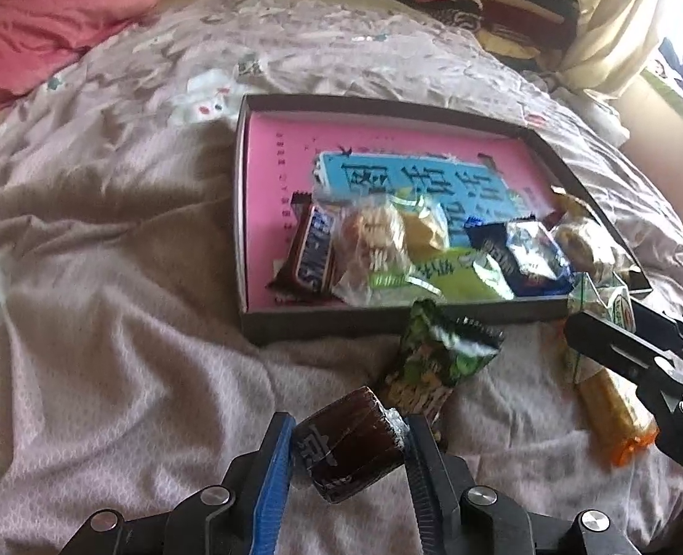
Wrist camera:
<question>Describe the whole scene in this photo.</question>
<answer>A shallow box with a pink and blue interior sits on a rumpled, pale purplish bedsheet, holding several wrapped snacks. More wrapped snacks lie on the sheet in front of it and to the right, and a black gripper at the bottom holds a small dark brown item in clear wrapping. Part of another black mechanical arm or gripper shows at the right edge, and there is pinkish-red fabric at the top left.</answer>
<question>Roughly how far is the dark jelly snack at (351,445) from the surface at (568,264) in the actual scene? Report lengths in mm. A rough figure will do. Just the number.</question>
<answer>204</answer>
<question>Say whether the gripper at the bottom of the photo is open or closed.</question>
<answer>It is partly closed, with its two fingers gripping a small dark brown wrapped item.</answer>
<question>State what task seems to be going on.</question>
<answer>Wrapped snacks seem to be being moved between the bed and the shallow box, one at a time.</answer>
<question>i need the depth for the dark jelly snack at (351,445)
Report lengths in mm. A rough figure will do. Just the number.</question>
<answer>101</answer>
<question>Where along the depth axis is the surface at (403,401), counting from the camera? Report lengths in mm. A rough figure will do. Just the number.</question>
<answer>163</answer>
